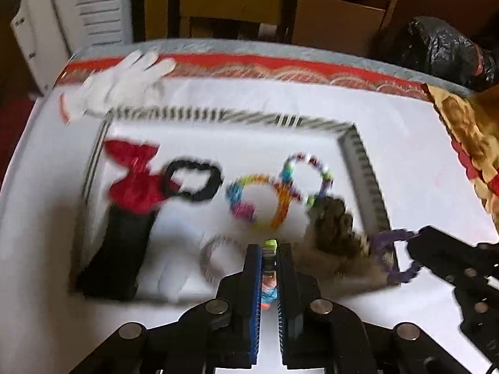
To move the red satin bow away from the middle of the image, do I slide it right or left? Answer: left
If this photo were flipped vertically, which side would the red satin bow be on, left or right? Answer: left
